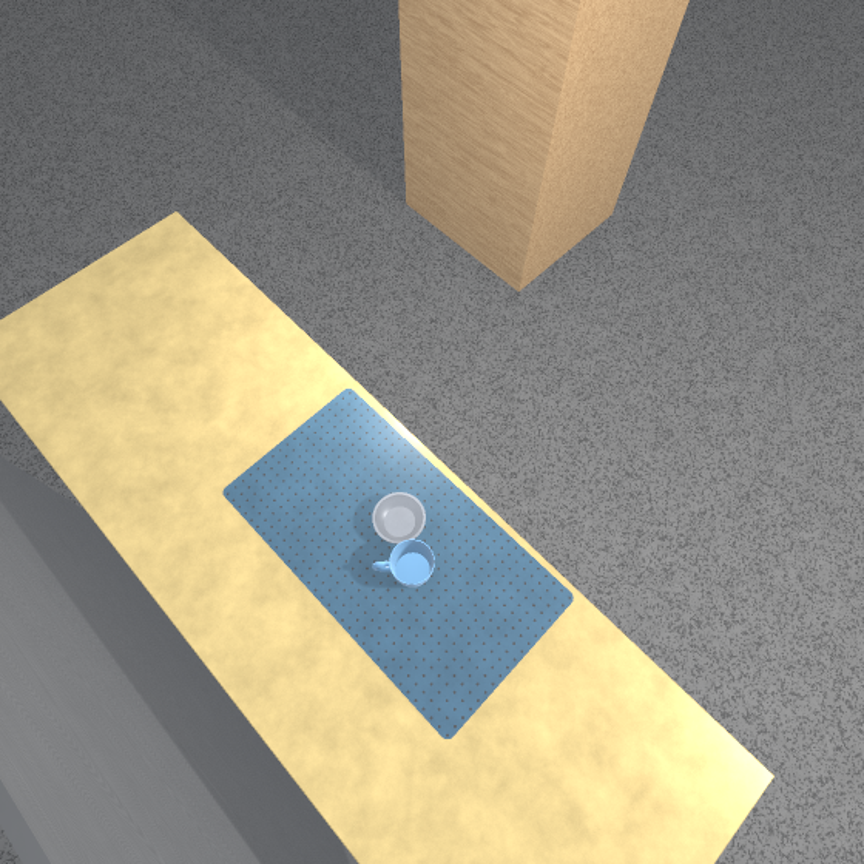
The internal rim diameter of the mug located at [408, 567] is 7.7 cm.
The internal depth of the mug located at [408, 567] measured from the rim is 6.1 cm.
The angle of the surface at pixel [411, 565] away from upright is 90°.
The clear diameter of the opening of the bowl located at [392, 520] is 9.0 cm.
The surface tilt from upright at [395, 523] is 90°.
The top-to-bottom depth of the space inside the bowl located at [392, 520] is 2.6 cm.
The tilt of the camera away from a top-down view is 25°.
